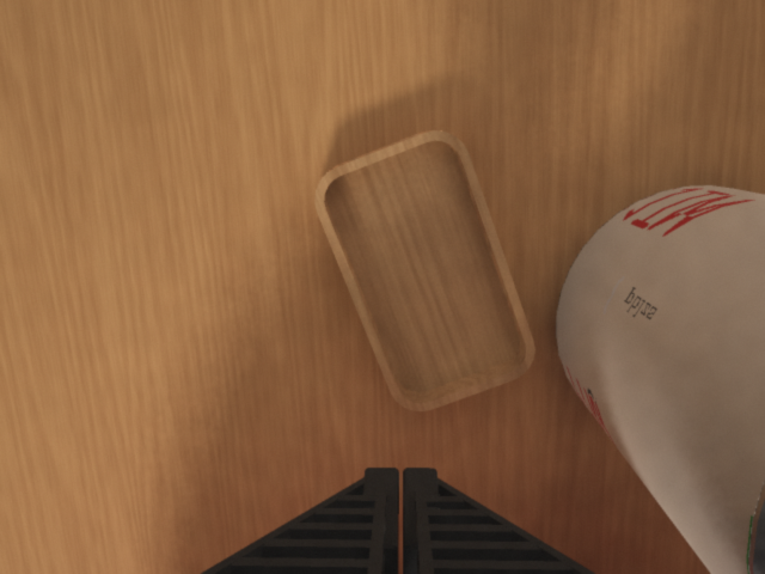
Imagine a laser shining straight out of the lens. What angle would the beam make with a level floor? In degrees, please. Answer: 76°
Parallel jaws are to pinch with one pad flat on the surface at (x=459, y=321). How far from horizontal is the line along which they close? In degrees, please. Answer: 90°
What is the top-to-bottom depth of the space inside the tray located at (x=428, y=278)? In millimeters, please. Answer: 8 millimeters
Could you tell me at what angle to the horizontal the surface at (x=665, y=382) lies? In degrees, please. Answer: 90°
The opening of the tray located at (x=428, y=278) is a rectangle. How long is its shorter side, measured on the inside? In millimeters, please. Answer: 37 millimeters
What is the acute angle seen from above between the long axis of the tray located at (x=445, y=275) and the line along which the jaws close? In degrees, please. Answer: 69°
